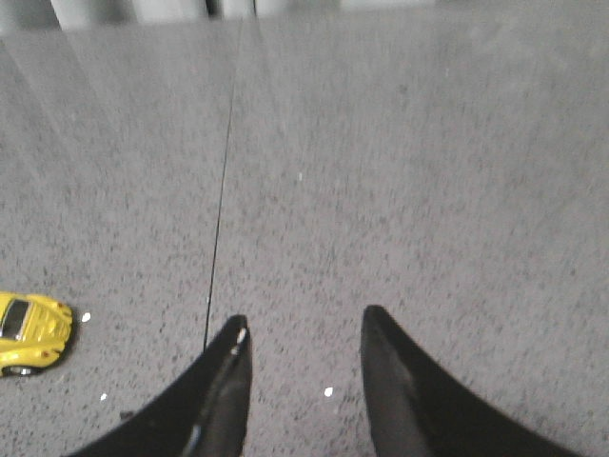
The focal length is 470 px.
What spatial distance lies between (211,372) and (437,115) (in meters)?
0.388

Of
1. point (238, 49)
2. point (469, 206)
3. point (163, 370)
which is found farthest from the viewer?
point (238, 49)

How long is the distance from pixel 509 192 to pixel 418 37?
0.246 meters

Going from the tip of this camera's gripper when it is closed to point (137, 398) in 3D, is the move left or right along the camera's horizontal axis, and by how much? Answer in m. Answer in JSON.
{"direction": "left", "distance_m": 0.097}

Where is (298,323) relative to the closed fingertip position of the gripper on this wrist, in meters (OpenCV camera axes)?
(-0.005, 0.034, 0.178)

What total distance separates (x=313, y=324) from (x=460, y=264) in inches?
4.26

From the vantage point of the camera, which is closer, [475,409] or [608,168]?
[475,409]

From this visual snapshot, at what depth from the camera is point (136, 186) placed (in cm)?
38.8

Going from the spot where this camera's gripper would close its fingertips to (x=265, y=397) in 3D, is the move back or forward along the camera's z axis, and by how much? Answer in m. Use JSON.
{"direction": "forward", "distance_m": 0.149}

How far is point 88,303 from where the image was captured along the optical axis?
315 millimetres

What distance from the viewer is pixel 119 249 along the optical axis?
1.128ft

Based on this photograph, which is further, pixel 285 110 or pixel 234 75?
pixel 234 75

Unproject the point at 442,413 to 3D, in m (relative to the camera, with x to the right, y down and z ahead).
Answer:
(0.021, 0.029, 0.070)

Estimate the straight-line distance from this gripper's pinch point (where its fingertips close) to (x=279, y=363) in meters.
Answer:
0.171

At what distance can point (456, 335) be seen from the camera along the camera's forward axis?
28.4cm

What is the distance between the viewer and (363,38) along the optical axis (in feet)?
1.734

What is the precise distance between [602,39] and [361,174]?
0.329m

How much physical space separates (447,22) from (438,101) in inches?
6.24

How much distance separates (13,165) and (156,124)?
12.6 centimetres

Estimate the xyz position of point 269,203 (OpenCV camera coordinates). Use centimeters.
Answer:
(-2.5, -1.1, 36.6)

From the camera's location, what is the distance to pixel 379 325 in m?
0.102

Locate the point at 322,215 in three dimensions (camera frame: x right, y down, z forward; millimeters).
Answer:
(15, -1, 354)

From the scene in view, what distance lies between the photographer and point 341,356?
10.96 inches

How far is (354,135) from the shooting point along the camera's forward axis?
0.415 metres

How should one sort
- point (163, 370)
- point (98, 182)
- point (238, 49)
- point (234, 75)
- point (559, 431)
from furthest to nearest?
point (238, 49), point (234, 75), point (98, 182), point (163, 370), point (559, 431)

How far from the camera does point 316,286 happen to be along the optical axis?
31.2 centimetres

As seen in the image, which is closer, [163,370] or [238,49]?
[163,370]
